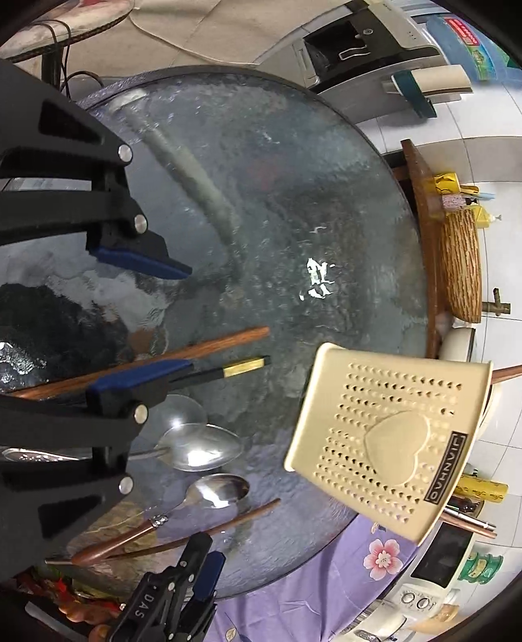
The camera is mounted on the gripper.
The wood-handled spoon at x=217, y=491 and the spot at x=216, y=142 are 26cm apart.
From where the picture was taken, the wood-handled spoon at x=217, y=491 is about 15cm away.
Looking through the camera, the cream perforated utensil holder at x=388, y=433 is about 15cm away.
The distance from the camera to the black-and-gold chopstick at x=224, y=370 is 16cm.
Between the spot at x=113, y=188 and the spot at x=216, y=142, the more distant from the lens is the spot at x=216, y=142.
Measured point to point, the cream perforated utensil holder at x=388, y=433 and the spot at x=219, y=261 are 17cm apart.
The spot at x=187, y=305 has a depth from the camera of 15cm.
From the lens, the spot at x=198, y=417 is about 16cm away.
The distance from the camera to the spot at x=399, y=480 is 12cm.
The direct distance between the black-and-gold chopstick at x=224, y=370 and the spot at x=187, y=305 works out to 5cm.
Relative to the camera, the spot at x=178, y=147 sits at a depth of 13cm.
